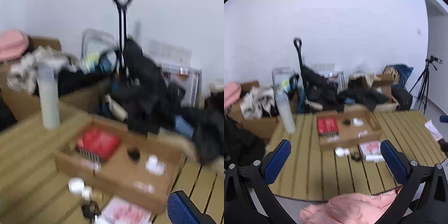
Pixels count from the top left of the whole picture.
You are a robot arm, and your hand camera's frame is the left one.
The red box near <99, 141> less wide than 20 centimetres?
A. No
B. Yes
B. Yes

What is the direct line distance between the red box near <99, 141> and the shallow cardboard tray near <156, 196>?
A. 53 centimetres
B. 26 centimetres
B. 26 centimetres

I need to know which is nearer the camera, the slatted wooden table near <20, 146> or the shallow cardboard tray near <156, 196>.
A. the shallow cardboard tray
B. the slatted wooden table
A. the shallow cardboard tray

Distance of the red box near <99, 141> from the lens?
A. 41 centimetres
B. 26 centimetres
C. 62 centimetres
C. 62 centimetres

Find the depth of the tall pale bottle near <49, 97>.
A. 66 centimetres
B. 47 centimetres
A. 66 centimetres

